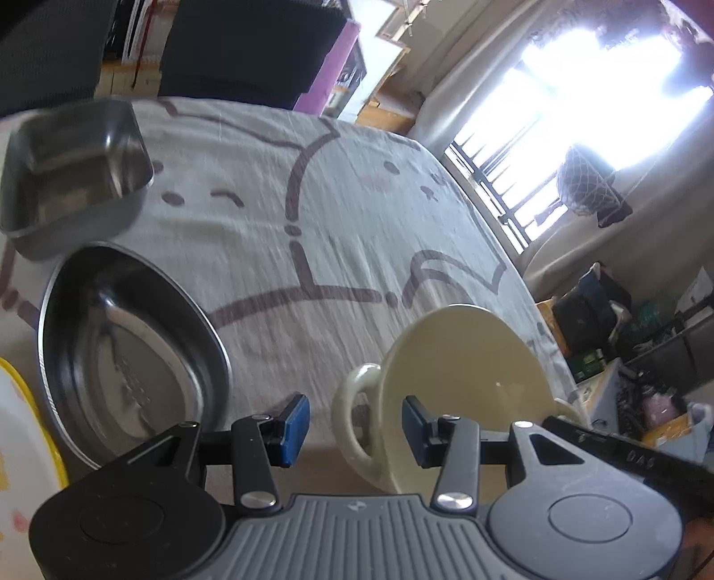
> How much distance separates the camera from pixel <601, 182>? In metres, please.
1.088 m
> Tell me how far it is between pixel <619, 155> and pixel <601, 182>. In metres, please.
0.792 m
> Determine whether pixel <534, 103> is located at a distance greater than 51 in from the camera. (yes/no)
yes
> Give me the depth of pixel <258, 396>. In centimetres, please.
18.4 cm
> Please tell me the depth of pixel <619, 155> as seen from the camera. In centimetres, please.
140.9 cm
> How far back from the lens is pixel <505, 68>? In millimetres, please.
1754 mm
